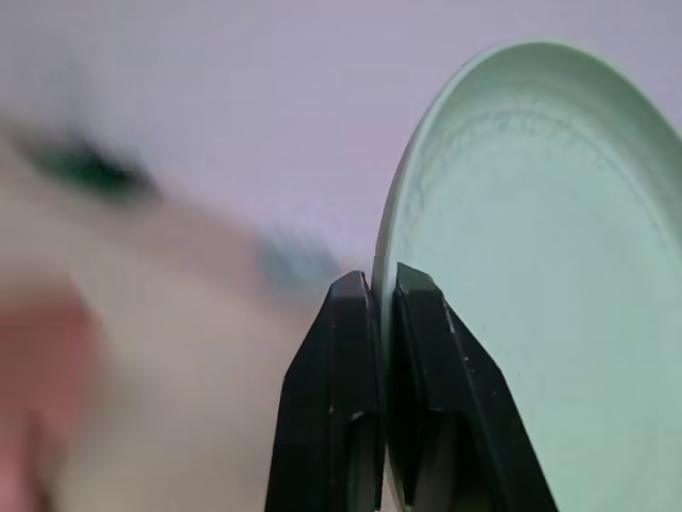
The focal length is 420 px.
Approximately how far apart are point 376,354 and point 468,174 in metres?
0.087

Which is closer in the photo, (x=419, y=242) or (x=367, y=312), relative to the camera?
(x=367, y=312)

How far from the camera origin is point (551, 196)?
15.3 cm

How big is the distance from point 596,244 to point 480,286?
66 millimetres

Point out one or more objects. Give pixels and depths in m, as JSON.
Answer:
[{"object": "pale mint green plate", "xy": [533, 277], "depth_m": 0.141}]

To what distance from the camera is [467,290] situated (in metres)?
0.127

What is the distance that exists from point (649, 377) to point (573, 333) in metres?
0.042

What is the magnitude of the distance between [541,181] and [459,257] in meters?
0.051

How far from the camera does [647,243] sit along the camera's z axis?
0.584 ft

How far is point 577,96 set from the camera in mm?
156

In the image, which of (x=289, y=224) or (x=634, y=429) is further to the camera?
(x=289, y=224)

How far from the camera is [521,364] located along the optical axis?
0.131 metres

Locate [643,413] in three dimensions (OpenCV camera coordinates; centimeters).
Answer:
(11.0, 5.6, 15.0)

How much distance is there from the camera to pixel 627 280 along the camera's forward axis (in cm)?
16.8

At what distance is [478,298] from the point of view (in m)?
0.129

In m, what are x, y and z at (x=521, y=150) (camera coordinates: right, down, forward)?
(0.064, -0.037, 0.147)

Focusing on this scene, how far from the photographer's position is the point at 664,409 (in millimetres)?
159
